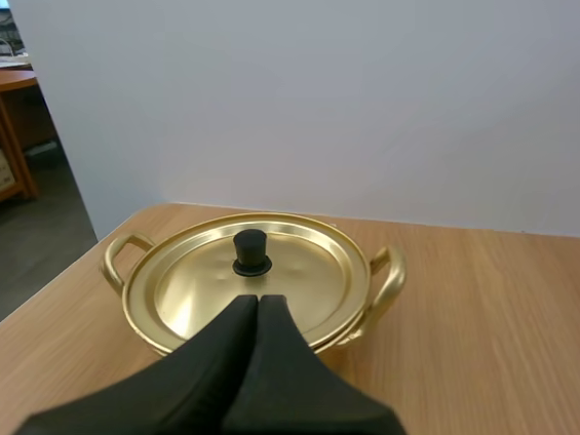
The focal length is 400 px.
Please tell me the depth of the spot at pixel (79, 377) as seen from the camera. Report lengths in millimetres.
305 mm
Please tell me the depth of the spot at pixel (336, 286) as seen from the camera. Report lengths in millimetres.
255 mm
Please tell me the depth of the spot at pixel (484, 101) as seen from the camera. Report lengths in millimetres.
389 mm
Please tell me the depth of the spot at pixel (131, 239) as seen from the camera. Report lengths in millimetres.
318 mm
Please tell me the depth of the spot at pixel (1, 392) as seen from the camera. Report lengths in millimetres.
297 mm
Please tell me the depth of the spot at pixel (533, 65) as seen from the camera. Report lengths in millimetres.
362 mm
